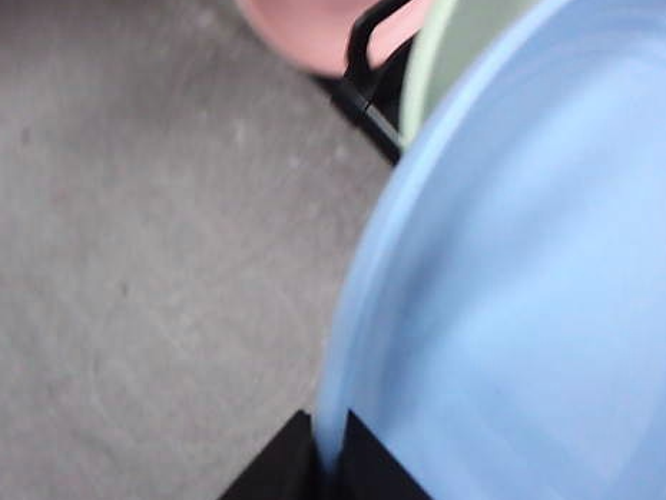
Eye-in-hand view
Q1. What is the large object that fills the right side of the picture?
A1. It is a light blue round dish that looks like a plate or shallow bowl.

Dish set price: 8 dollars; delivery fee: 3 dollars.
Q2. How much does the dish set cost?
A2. 8 dollars

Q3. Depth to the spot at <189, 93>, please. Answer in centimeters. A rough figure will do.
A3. around 41 cm

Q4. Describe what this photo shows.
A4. A large light blue round dish fills the right side of the view, with a pale green dish and a pink one partly visible behind it. A black rack-like frame sits between the dishes on a grey surface. The dark tips of the gripper show at the bottom edge.

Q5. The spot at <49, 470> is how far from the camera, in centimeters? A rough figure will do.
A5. around 34 cm

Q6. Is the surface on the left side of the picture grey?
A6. Yes, the surface on the left is grey.

